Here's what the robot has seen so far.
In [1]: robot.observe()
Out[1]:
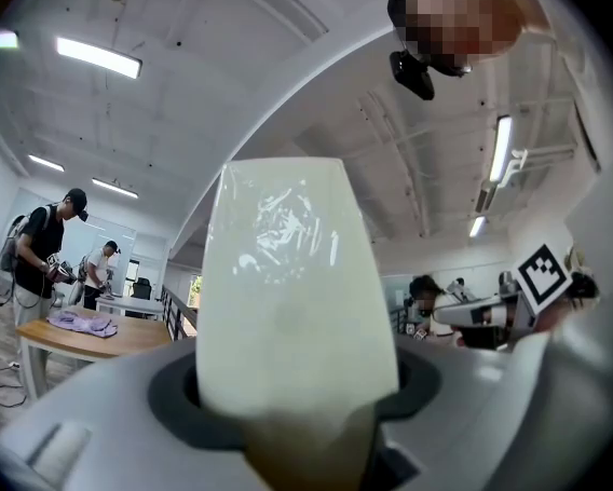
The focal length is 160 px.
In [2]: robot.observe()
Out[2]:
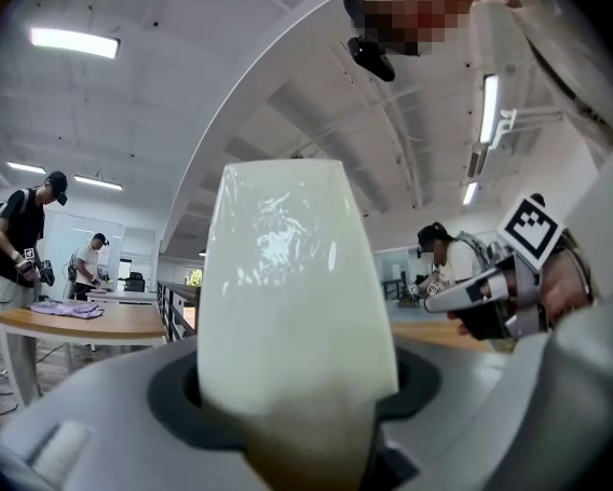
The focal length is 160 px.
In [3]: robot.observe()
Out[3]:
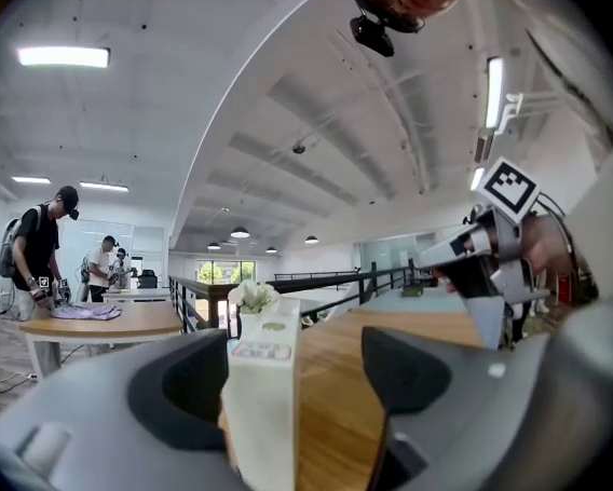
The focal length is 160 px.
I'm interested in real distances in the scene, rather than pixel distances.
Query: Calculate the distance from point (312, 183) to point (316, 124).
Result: 1.94 meters
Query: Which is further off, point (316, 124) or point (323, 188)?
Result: point (323, 188)
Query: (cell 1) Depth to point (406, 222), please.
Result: 4.72 meters
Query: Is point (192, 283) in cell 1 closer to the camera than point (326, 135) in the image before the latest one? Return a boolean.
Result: false
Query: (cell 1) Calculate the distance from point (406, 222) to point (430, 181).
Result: 2.08 meters
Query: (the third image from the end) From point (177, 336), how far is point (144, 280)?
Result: 2.79 meters
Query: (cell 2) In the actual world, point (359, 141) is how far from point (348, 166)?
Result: 0.77 meters
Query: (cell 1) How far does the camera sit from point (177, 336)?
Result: 1.28 meters
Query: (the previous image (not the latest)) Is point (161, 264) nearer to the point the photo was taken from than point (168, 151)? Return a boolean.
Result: false
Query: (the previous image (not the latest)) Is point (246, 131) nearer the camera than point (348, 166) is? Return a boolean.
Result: true
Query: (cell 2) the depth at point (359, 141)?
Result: 2.80 meters
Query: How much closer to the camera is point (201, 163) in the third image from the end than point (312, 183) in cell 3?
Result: 1.64 meters
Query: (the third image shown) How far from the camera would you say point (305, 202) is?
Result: 5.96 meters
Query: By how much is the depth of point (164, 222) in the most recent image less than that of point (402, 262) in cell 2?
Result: 2.31 meters
